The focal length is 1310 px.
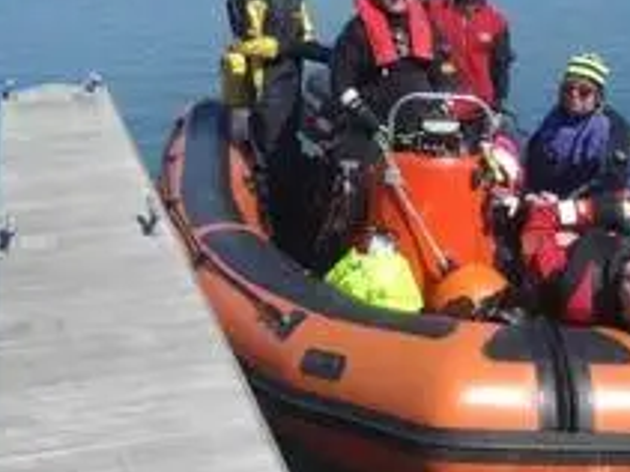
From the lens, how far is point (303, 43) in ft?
29.5

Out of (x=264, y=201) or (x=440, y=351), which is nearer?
(x=440, y=351)

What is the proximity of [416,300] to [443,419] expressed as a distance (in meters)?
1.28

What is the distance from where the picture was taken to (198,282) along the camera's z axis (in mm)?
7042

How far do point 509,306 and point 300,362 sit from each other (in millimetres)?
1094

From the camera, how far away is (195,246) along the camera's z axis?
24.2 feet

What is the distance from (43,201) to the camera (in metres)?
8.81

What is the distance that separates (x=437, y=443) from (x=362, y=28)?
303 centimetres

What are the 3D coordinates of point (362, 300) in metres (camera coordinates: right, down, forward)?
(0.23, 0.30, 6.23)

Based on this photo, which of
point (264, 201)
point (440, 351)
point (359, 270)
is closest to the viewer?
point (440, 351)

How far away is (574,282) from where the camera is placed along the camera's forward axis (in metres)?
5.83

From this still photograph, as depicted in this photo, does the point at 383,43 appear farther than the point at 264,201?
No

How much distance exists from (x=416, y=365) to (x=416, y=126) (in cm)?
191

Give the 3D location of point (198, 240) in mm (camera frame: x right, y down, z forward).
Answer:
(-634, 20, 7385)

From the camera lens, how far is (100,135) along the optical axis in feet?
35.1

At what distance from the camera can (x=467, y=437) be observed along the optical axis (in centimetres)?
513

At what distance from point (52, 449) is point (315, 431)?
1.16 metres

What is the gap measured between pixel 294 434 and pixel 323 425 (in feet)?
0.94

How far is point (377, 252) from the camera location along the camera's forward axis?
21.1ft

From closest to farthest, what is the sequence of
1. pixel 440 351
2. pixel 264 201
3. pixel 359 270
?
pixel 440 351
pixel 359 270
pixel 264 201

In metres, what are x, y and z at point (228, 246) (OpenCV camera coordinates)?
(-0.46, 0.05, 7.17)

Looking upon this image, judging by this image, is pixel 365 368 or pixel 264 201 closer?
pixel 365 368

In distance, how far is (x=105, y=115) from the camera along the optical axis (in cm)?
1155
